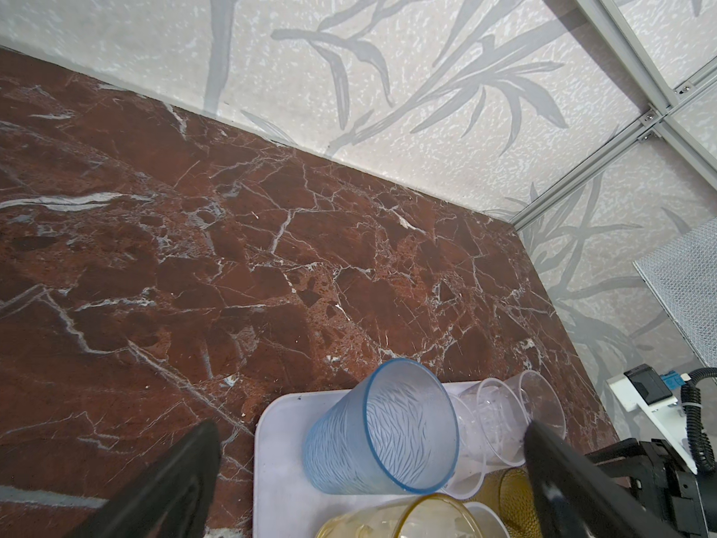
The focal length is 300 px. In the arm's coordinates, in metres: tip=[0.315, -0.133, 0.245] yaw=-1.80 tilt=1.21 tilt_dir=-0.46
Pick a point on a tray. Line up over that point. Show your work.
Tray: at (294, 509)
Going straight down, the gripper lands at: (220, 498)
Error right in the picture: about 0.063 m
Error up in the picture: about -0.006 m
Picture right, in the arm's axes = (cos(yaw), sin(yaw)) = (cos(-1.80), sin(-1.80)) = (-0.227, -0.974)
Picture up, in the arm's axes = (-sin(yaw), cos(yaw)) = (0.974, -0.227)
Move = error right * picture right + error up * picture up = 0.063 * (-0.227, -0.974) + (-0.006) * (0.974, -0.227) = (-0.020, -0.060) m
New position = tip + move = (0.315, -0.133) + (-0.020, -0.060) = (0.295, -0.193) m
Distance to move = sqrt((-0.020)^2 + (-0.060)^2) = 0.063 m
Lined up to begin with (within 0.02 m)? 0.063 >= 0.02, so no
